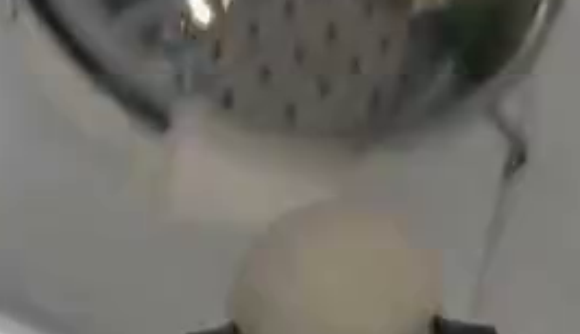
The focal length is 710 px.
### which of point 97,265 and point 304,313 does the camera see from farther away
point 97,265

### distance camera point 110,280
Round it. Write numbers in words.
forty-seven centimetres

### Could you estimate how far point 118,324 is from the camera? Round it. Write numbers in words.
forty-seven centimetres

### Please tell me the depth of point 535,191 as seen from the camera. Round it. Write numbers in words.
fifty-seven centimetres

